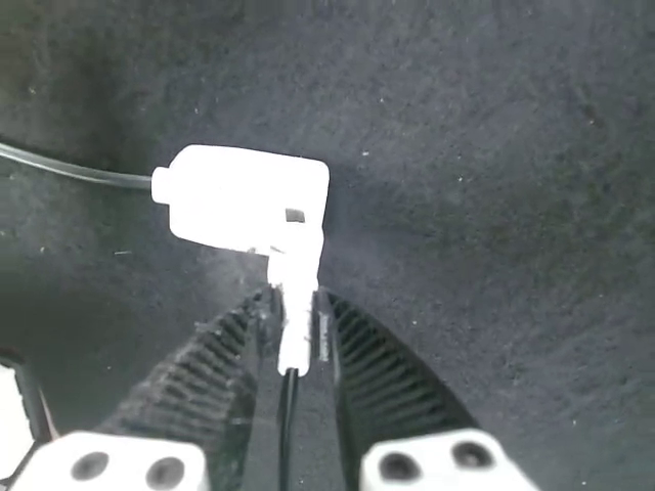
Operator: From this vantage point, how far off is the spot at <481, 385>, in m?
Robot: Looks like 0.191 meters.
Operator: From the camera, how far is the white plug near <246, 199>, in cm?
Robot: It's 14.4 centimeters away.
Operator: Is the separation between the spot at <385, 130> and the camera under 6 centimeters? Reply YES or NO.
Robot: NO
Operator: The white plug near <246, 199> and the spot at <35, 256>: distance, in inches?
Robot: Best guess: 3.6 inches.
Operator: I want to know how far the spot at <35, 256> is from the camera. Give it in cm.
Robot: Somewhere near 17.5 centimeters.
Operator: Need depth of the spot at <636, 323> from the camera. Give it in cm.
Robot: Maybe 17.3 centimeters.
